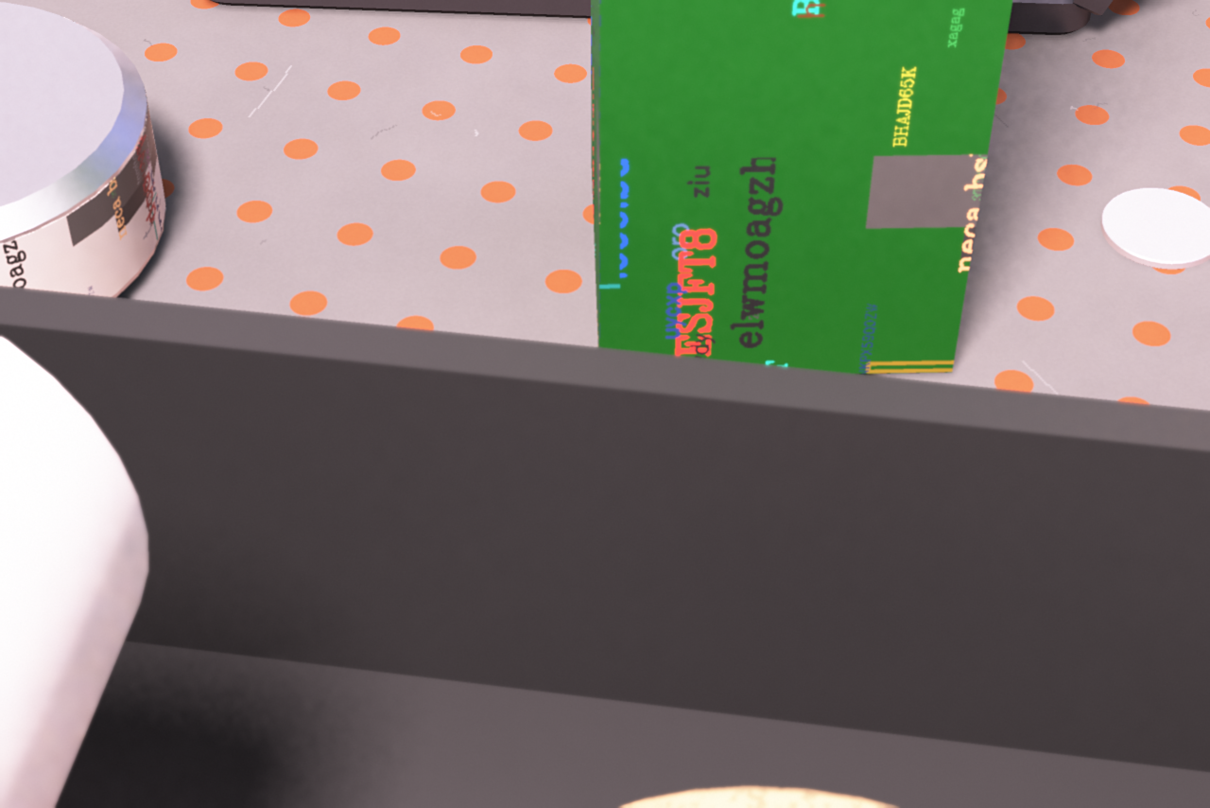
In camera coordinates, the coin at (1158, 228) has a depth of 44.2 cm.
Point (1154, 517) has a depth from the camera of 30.2 cm.
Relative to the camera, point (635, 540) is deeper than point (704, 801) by 8.2 cm.
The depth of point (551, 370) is 30.3 cm.
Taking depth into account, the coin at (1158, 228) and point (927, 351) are 7.0 cm apart.
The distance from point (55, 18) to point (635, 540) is 19.7 cm.
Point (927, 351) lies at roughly 40.8 cm from the camera.
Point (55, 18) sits 43.9 cm from the camera.
